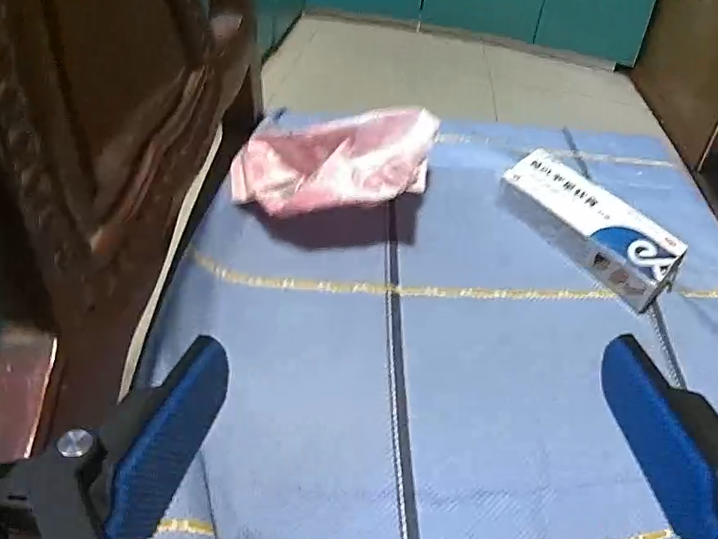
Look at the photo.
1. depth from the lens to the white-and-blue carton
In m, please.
around 0.313 m
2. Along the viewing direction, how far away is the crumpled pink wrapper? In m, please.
around 0.307 m
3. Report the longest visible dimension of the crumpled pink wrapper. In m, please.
around 0.133 m
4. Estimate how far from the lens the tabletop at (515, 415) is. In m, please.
around 0.258 m
